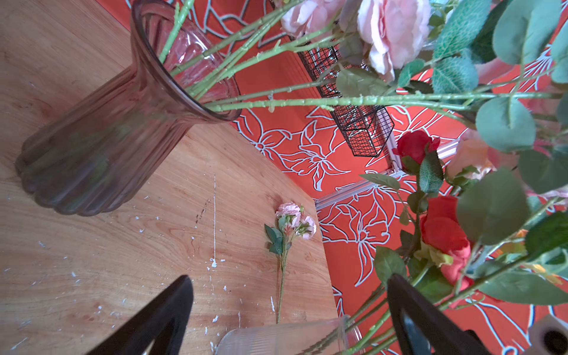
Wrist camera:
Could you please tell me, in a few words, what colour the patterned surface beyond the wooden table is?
Red with white line patterns.

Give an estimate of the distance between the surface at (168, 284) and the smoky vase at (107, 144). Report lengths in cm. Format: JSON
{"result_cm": 19.6}

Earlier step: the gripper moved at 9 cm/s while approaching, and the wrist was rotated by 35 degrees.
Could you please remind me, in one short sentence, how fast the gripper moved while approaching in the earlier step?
The gripper moved at 9 cm/s while approaching.

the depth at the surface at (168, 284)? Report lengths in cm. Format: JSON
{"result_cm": 27.5}

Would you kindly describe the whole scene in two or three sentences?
A wooden tabletop holds a smoky, ribbed glass vase with pink flowers in it, and a single pink flower stem lies on the table. Red flowers with green leaves rise from a clear container near the bottom edge, between two dark gripper fingers. Beyond the table is a red surface with white floral line drawings, along with a dark mesh basket.

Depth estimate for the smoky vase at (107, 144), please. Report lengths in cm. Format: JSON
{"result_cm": 17.3}

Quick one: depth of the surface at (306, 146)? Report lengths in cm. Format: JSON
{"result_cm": 72.0}

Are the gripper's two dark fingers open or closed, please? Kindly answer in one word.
Open

